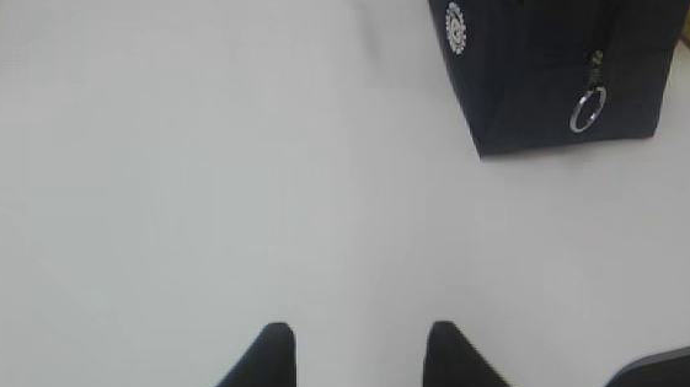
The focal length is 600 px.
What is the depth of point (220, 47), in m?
0.46
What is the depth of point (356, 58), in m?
0.42
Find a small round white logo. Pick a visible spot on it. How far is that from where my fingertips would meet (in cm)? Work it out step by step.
Where the fingertips would meet: at (358, 365), depth ≈ 12.0 cm
Small round white logo: at (454, 27), depth ≈ 33.1 cm
Ahead = object depth - fingertip depth = 33.1 - 12.0 = 21.1 cm
Right of the fingertips ≈ 5.6 cm
Down from the fingertips ≈ -12.9 cm
Straight-line distance = √(ahead² + right² + down²) = √(21.1² + 5.6² + (-12.9)²) = 25.4 cm
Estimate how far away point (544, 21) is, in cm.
25.4
